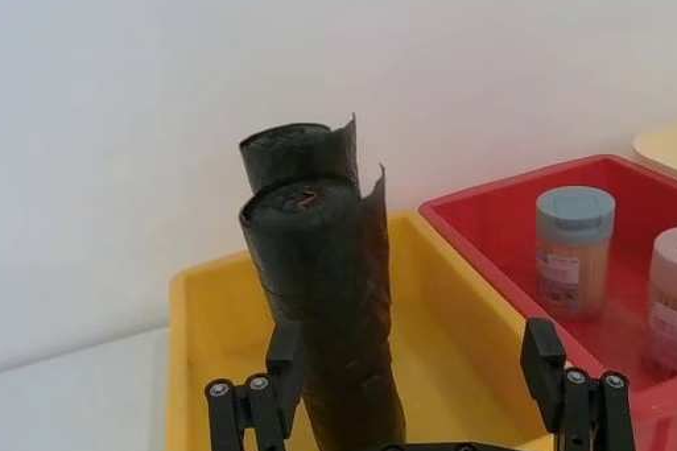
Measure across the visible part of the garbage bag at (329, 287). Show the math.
Actual size: about 5.1 cm
Edge pixels: (265, 293), (390, 283)
Size in pixels = sqrt((390 - 265)^2 + (293 - 283)^2) = 125 px
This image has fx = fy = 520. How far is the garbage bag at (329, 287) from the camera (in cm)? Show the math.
Distance = focal length * actual size / size in pixels = 520 * 5.1 / 125 = 21.2 cm
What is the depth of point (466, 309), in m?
0.319
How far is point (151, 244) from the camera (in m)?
0.414
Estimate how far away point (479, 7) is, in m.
0.408
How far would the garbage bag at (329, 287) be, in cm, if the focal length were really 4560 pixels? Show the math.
Distance = focal length * actual size / size in pixels = 4560 * 5.1 / 125 = 186.0 cm
